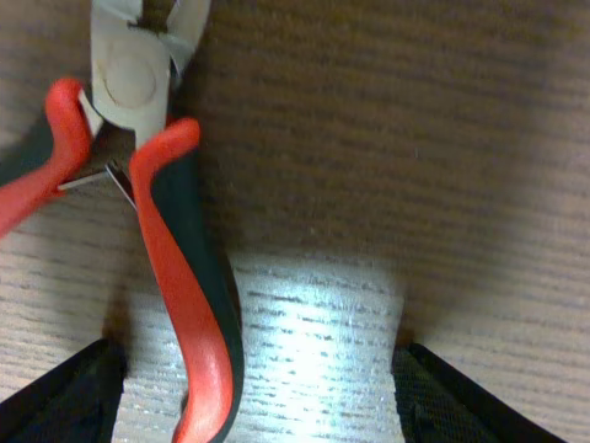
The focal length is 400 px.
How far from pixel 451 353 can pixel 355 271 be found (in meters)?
0.034

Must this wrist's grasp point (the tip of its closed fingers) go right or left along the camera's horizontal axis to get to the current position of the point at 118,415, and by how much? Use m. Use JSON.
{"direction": "left", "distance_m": 0.037}

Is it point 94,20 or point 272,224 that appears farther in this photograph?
point 272,224

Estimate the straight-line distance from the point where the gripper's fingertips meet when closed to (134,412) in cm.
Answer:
3.7

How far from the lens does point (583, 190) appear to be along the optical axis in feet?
0.278

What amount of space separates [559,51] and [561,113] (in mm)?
11

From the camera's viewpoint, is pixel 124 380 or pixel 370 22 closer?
pixel 370 22

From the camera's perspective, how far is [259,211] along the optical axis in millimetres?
81

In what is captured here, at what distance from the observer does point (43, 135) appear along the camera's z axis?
6.9cm

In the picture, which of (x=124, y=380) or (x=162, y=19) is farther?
(x=124, y=380)

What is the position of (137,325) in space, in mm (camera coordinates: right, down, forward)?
(-37, 24, 90)

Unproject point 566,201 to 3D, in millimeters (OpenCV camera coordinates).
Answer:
(55, -4, 86)

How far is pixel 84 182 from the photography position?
69mm

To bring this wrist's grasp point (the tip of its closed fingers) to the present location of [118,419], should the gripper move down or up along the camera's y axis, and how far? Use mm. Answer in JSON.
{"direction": "down", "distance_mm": 19}

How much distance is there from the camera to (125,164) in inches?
2.89

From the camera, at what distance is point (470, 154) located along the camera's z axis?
0.262ft

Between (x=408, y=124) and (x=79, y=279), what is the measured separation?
76 mm

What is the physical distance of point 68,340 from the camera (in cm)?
9.0

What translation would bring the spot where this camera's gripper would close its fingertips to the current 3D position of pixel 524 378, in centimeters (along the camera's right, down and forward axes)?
(6.6, 0.5, 0.9)

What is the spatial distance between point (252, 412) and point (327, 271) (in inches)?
1.80

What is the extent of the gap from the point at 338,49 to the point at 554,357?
3.52 inches

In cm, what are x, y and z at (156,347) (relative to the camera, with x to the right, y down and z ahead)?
(-3.3, 3.0, 9.3)

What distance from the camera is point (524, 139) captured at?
3.14 inches

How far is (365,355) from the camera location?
0.098m
